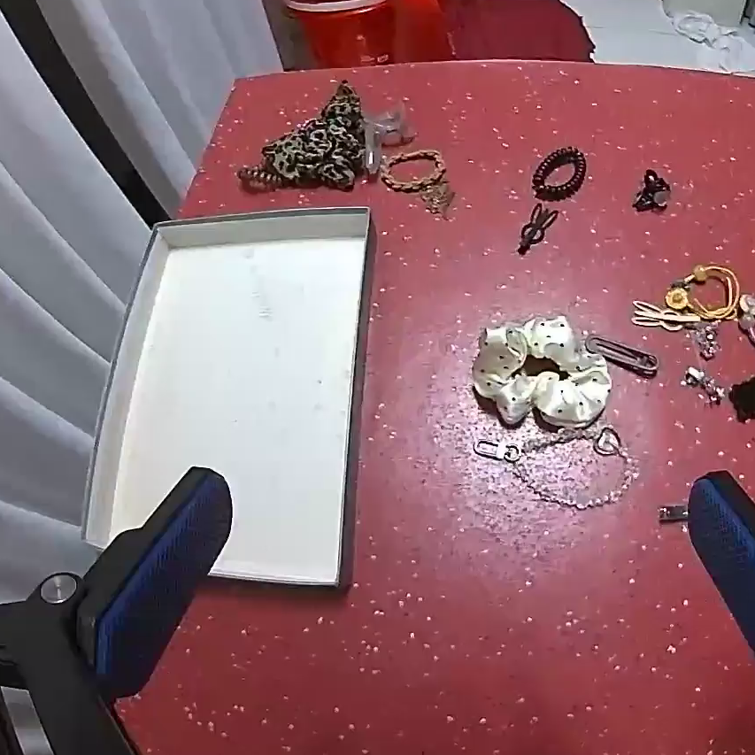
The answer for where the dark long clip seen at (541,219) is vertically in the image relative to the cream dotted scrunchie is up.
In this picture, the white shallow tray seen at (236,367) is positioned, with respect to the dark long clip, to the left.
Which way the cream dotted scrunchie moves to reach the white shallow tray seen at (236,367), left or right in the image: left.
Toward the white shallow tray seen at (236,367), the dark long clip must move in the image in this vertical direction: down.
